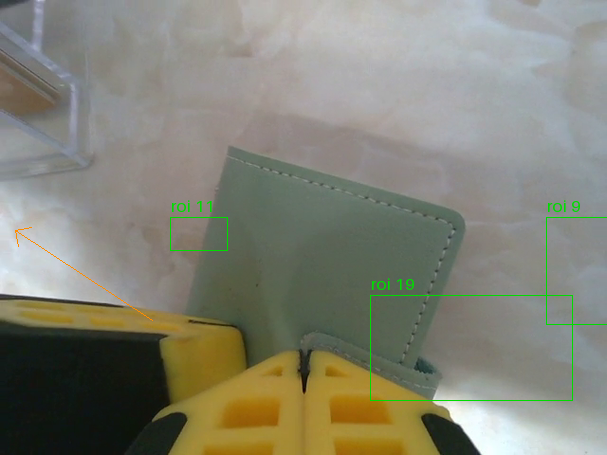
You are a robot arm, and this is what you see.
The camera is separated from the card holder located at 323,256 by 10.0cm.
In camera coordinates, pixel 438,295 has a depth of 9.3cm.
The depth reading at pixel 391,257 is 9.5cm.
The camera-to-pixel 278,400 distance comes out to 6.9cm.
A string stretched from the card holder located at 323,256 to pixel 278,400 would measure 4.1cm.
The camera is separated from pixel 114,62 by 14.8cm.
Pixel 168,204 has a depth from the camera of 14.2cm.
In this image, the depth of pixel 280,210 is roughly 10.5cm.
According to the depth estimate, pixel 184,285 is 14.0cm from the camera.
